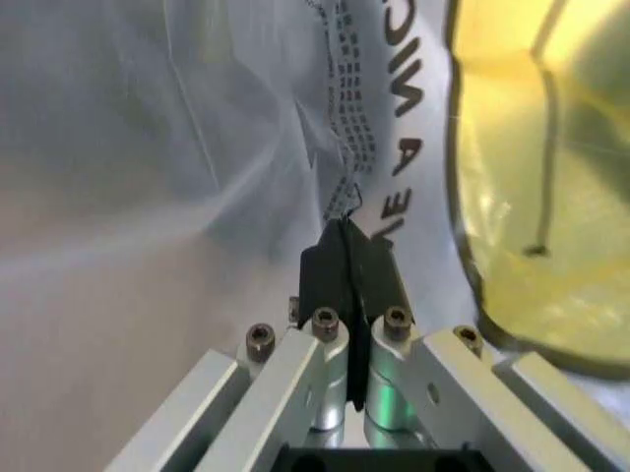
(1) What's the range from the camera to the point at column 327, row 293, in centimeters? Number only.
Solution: 10.5
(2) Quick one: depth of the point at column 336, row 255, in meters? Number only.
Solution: 0.124
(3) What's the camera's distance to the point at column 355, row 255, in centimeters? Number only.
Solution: 12.0
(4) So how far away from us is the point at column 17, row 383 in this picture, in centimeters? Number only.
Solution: 23.6
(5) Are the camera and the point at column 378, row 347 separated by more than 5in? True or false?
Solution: false
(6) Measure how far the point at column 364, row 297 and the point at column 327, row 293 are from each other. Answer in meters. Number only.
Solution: 0.012
